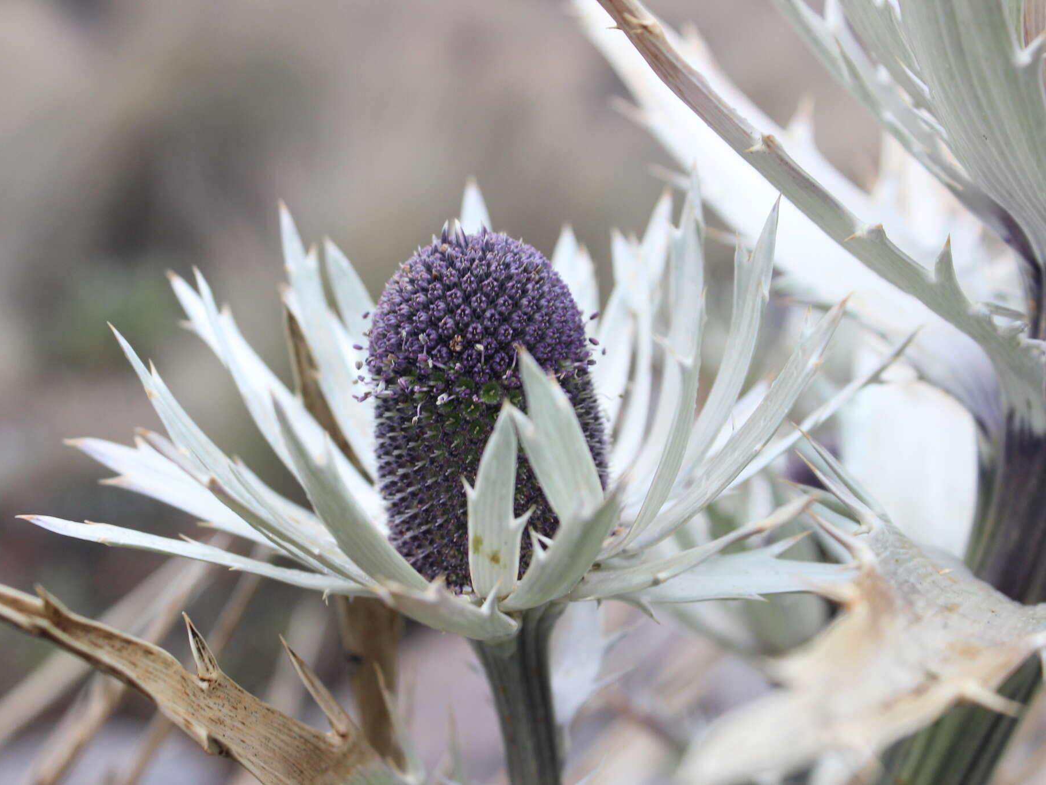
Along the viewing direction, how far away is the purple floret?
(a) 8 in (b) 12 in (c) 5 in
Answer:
(c)
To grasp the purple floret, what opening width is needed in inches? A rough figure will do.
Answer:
1 in
